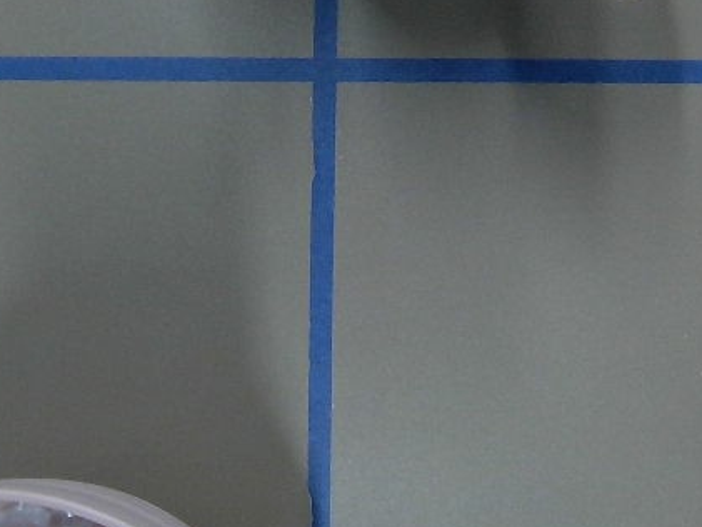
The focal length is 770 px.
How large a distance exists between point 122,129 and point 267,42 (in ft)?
0.240

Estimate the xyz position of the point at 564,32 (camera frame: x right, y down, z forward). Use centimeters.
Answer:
(9.1, -9.8, 33.1)

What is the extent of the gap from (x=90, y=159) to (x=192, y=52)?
0.064m

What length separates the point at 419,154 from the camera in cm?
33.3

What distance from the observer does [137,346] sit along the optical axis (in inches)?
13.31

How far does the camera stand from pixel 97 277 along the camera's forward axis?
1.109 ft

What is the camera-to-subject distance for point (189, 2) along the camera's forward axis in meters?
0.334

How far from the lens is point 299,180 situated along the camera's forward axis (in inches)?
13.18

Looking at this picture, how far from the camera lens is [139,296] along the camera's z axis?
33.8 cm

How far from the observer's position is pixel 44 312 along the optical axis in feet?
1.111

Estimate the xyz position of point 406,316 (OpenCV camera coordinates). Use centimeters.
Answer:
(2.4, 2.3, 33.5)

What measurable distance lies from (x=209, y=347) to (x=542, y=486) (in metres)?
0.158

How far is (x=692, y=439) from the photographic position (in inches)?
13.13

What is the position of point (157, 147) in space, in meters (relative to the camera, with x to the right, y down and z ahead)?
(-0.084, -0.050, 0.336)

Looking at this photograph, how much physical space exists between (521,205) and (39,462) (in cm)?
24.0

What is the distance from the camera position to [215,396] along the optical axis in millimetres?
338

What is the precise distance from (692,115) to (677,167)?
2.3 cm

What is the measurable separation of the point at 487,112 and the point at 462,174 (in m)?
0.028
